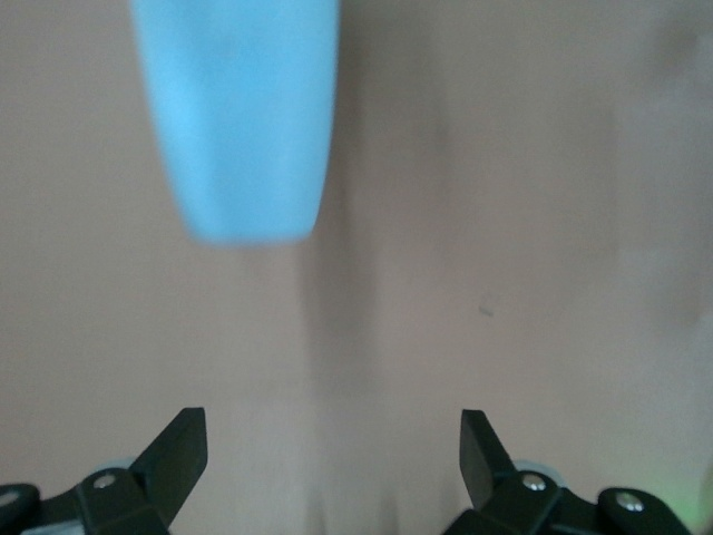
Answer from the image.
Camera-wise, point (691, 229) or the tumbler seen at (241, 117), which is closer? the tumbler seen at (241, 117)
What depth does the camera see point (531, 281) at? 0.513 meters
depth from camera for point (541, 499) 0.098 meters
Can you estimate how far point (12, 262) is from the tumbler seen at (241, 117)? 0.391 meters
